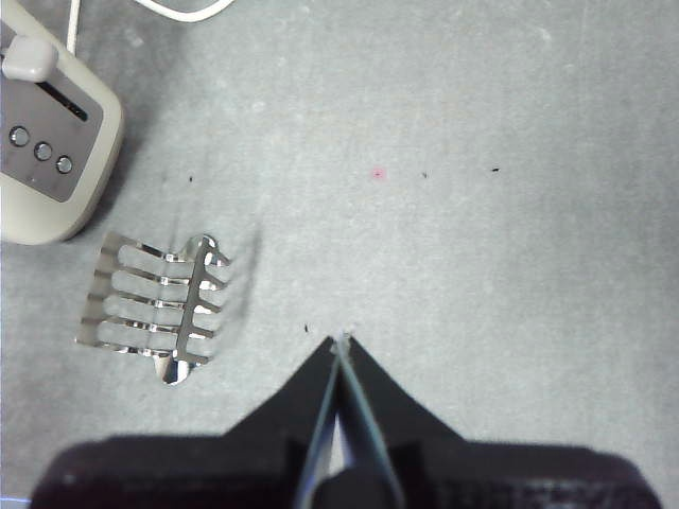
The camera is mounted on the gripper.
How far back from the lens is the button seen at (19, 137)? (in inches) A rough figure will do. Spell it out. Twelve inches.
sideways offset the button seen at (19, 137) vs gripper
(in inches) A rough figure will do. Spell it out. Left: eight inches.
